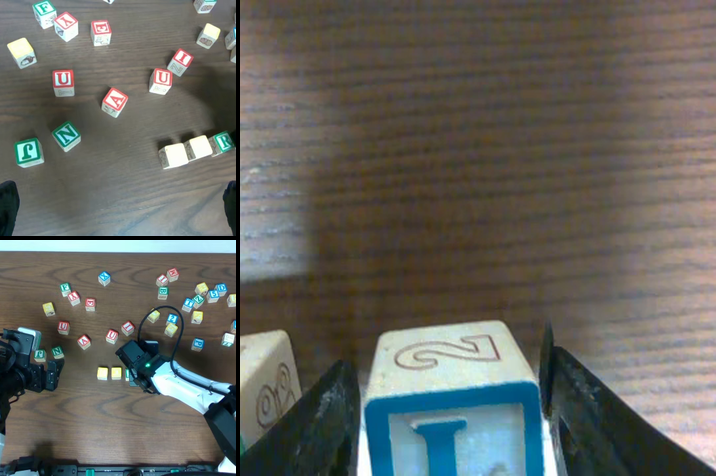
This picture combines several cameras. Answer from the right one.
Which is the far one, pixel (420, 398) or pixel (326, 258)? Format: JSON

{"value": "pixel (326, 258)"}

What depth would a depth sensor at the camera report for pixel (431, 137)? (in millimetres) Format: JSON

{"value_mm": 92}

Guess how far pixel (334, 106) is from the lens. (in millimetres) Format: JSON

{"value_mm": 89}

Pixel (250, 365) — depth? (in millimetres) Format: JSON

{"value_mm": 77}

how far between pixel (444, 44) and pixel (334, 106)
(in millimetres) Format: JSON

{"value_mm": 27}

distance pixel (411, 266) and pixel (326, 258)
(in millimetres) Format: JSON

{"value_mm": 19}

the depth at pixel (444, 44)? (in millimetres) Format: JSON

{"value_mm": 90}

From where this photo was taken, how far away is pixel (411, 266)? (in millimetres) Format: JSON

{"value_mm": 96}

